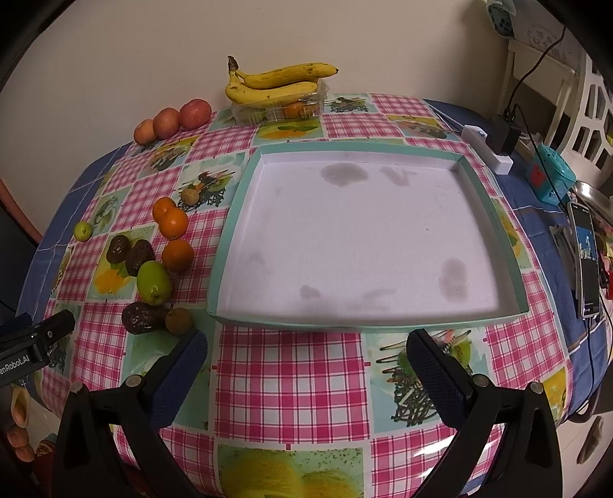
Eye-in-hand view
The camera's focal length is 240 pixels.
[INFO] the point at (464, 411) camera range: 5.1 centimetres
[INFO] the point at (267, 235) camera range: 24.1 centimetres
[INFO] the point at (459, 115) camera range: 38.6 centimetres
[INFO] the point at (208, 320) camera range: 20.2 centimetres
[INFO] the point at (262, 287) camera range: 21.2 centimetres
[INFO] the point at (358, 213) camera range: 24.4 centimetres
